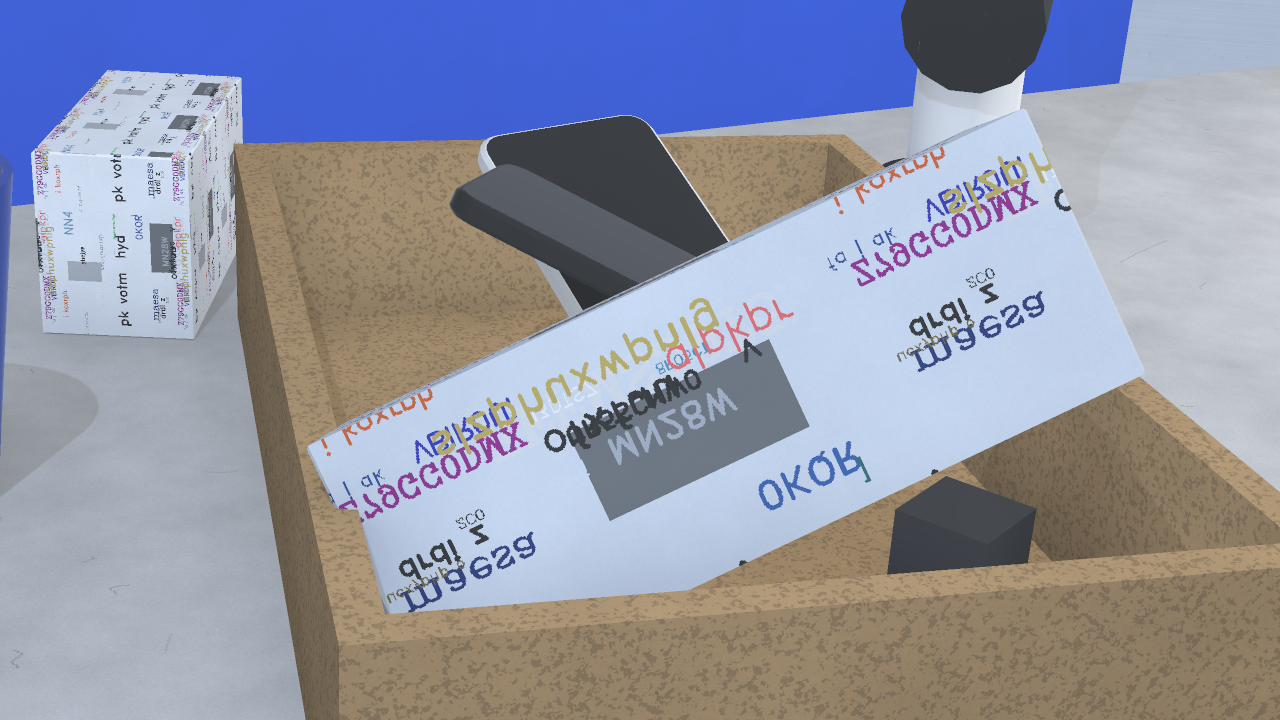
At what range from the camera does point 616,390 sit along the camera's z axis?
473mm

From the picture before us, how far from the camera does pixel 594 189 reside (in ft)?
2.214

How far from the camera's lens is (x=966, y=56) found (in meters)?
0.843

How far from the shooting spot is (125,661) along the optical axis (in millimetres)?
538

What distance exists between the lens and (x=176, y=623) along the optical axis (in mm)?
558

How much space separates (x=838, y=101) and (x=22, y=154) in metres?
0.569

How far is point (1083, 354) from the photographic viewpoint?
47.6 cm

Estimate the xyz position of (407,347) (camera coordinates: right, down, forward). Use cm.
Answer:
(-9.3, -0.5, 75.3)

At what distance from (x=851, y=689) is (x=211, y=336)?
1.275 feet

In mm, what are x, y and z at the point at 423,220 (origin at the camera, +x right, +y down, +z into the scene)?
(-89, -57, 770)

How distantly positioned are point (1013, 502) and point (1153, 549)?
1.89 inches

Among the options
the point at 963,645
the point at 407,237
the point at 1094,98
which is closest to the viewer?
the point at 963,645

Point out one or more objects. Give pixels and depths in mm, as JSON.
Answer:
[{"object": "box", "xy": [743, 390], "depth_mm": 474}]

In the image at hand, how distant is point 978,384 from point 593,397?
0.320 ft

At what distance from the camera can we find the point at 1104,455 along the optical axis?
1.914 feet

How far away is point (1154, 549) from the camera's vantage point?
55.7 cm

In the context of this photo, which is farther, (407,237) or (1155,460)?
(407,237)
